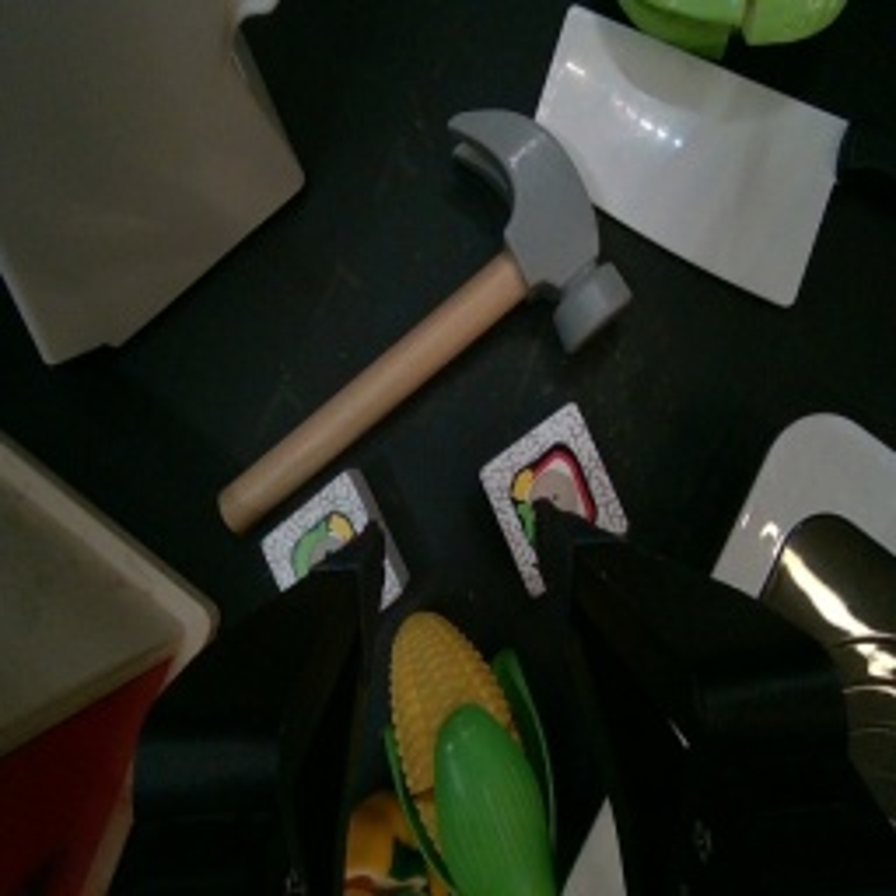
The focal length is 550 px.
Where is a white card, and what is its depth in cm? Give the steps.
Location: (684, 141)
Edge pixels: (542, 98), (820, 216)
Size in pixels = sqrt((820 - 542)^2 + (216 - 98)^2) = 302 px
True size: about 10.4 cm
Distance = focal length * true size / size in pixels = 550 * 10.4 / 302 = 18.9 cm
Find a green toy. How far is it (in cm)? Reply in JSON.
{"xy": [491, 813], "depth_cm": 16.4}
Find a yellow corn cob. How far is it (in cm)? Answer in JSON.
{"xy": [439, 694], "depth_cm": 17.6}
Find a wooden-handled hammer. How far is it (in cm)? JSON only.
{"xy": [491, 299], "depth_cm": 19.5}
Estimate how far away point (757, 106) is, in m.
0.19
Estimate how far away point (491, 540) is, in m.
0.21
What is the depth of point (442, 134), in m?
0.21
